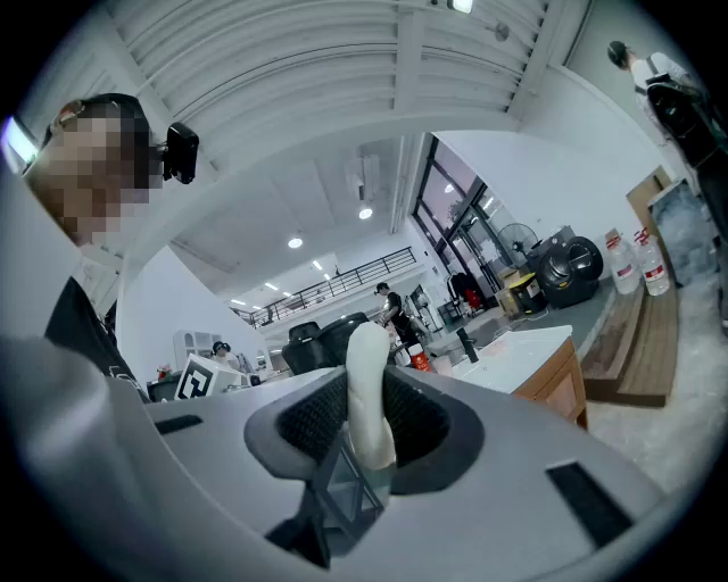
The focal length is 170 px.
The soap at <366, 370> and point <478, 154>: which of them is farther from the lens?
point <478, 154>

